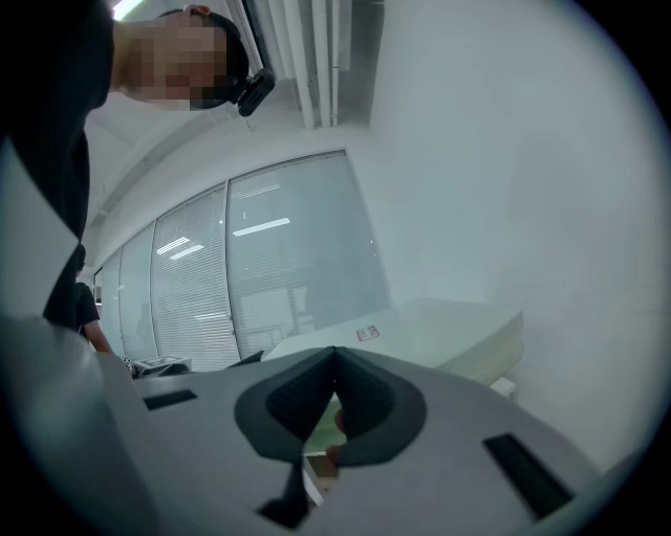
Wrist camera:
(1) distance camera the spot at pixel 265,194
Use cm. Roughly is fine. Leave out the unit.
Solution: 108
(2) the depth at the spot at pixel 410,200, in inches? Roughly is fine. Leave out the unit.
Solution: 36
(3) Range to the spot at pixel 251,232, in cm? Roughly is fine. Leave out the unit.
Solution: 104
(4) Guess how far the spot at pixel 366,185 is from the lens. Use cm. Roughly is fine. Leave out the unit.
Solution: 105
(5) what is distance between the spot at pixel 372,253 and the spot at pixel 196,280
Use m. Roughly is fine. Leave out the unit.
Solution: 1.33
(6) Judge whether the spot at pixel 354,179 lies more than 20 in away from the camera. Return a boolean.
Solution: true
